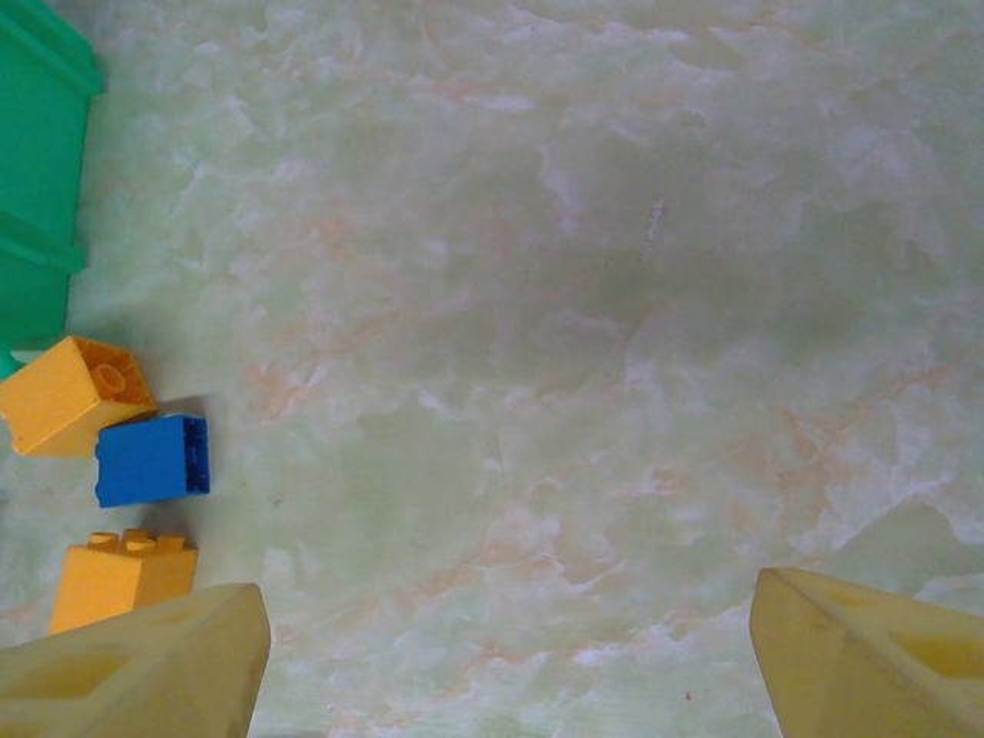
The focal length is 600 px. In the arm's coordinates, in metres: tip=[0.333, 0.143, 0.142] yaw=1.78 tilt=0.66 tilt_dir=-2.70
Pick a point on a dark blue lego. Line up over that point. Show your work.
Dark blue lego: at (156, 460)
Spot straight below the gripper: (570, 542)
Gap right in the picture ≈ -0.158 m
Gap up in the picture ≈ 0.034 m
Picture right, in the arm's axes = (cos(yaw), sin(yaw)) = (cos(1.78), sin(1.78)) = (-0.208, 0.978)
Picture up, in the arm's axes = (-sin(yaw), cos(yaw)) = (-0.978, -0.208)
Move = gap right · picture right + gap up · picture up = -0.158 · (-0.208, 0.978) + 0.034 · (-0.978, -0.208) = (0.000, -0.162) m
Goal = tip + move = (0.333, 0.143) + (0.000, -0.162) = (0.333, -0.019) m
Distance to move = √(0.000² + (-0.162)²) = 0.162 m
Lined up to begin with (within 0.02 m)? 0.162 ≥ 0.02, so no
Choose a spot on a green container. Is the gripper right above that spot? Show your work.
Green container: at (49, 76)
Spot straight below the gripper: (570, 542)
Gap right in the picture ≈ -0.216 m
Gap up in the picture ≈ 0.204 m
Picture right, in the arm's axes = (cos(yaw), sin(yaw)) = (cos(1.78), sin(1.78)) = (-0.208, 0.978)
Picture up, in the arm's axes = (-sin(yaw), cos(yaw)) = (-0.978, -0.208)
Move = gap right · picture right + gap up · picture up = -0.216 · (-0.208, 0.978) + 0.204 · (-0.978, -0.208) = (-0.155, -0.254) m
Goal = tip + move = (0.333, 0.143) + (-0.155, -0.254) = (0.178, -0.111) m
Distance to move = √((-0.155)² + (-0.254)²) = 0.298 m
Lined up (within 0.02 m)? 0.298 ≥ 0.02, so no
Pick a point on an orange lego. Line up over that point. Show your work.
Orange lego: at (83, 385)
Spot straight below the gripper: (570, 542)
Gap right in the picture ≈ -0.179 m
Gap up in the picture ≈ 0.063 m
Picture right, in the arm's axes = (cos(yaw), sin(yaw)) = (cos(1.78), sin(1.78)) = (-0.208, 0.978)
Picture up, in the arm's axes = (-sin(yaw), cos(yaw)) = (-0.978, -0.208)
Move = gap right · picture right + gap up · picture up = -0.179 · (-0.208, 0.978) + 0.063 · (-0.978, -0.208) = (-0.024, -0.188) m
Goal = tip + move = (0.333, 0.143) + (-0.024, -0.188) = (0.309, -0.045) m
Distance to move = √((-0.024)² + (-0.188)²) = 0.190 m
Lined up to begin with (within 0.02 m)? 0.190 ≥ 0.02, so no
